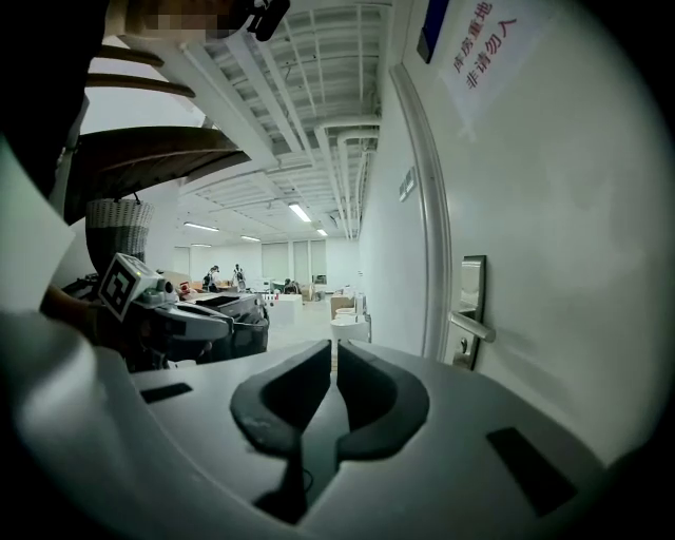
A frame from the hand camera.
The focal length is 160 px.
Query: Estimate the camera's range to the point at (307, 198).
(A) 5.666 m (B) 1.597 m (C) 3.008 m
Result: C
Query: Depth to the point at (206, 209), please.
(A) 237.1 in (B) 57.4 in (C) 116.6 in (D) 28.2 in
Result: C
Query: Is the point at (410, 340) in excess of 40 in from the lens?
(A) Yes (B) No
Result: B
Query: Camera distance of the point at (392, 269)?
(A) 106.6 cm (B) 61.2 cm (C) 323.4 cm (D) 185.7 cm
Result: A
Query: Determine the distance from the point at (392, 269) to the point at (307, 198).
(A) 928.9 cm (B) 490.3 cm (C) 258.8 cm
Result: C
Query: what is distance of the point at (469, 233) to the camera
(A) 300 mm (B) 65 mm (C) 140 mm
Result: A
